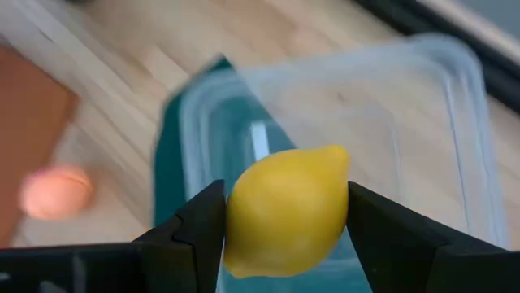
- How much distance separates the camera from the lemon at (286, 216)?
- That's 8.3 centimeters.
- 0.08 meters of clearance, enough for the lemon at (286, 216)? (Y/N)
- Y
